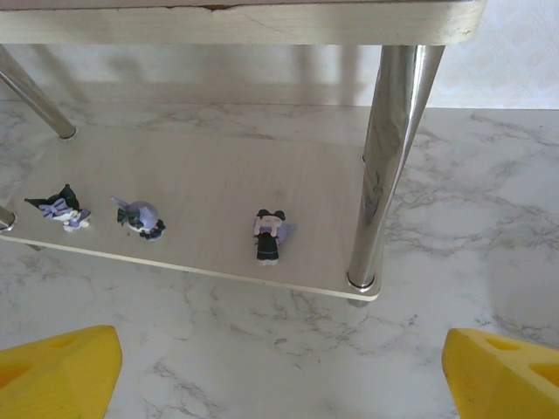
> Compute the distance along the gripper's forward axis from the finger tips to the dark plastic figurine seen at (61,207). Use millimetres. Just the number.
288
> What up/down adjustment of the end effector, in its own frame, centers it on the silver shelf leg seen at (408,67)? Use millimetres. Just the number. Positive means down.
-67
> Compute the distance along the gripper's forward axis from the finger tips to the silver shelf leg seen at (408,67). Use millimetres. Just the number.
77
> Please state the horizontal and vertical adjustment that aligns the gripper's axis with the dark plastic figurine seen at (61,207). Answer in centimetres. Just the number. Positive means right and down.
[-25.5, 8.7]
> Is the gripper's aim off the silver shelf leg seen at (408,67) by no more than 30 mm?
No
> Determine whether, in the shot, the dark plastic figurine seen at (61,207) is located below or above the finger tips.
Above
